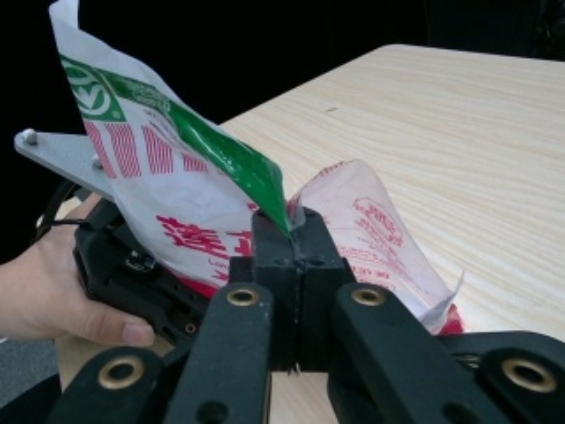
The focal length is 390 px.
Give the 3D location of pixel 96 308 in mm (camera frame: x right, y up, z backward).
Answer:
(-98, -51, -195)

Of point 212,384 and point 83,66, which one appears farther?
point 83,66

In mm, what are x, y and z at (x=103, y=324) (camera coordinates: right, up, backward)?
(-94, -59, -193)

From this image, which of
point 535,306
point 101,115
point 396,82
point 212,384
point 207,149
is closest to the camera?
point 212,384

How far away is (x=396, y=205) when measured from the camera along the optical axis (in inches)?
12.96

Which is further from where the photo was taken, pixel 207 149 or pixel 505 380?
pixel 207 149

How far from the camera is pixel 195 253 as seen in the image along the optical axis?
140mm

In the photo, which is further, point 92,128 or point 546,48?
point 546,48

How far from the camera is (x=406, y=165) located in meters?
0.371

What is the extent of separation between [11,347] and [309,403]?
4.373 ft

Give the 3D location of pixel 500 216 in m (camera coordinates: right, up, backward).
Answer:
(0.160, -0.003, -0.297)

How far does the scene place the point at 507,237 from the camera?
0.918 feet

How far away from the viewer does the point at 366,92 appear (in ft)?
1.697

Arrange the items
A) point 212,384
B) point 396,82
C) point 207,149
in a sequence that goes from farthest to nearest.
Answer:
point 396,82 > point 207,149 > point 212,384

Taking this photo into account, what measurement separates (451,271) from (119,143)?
0.747 feet

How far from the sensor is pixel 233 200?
11.2cm

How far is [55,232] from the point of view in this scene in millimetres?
220

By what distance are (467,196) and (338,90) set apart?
0.280 m

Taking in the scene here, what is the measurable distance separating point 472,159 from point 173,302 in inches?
11.47

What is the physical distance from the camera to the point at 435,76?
51.0 centimetres

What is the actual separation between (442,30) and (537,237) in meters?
1.369

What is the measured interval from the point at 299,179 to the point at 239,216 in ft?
0.913

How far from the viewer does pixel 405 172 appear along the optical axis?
0.364 metres
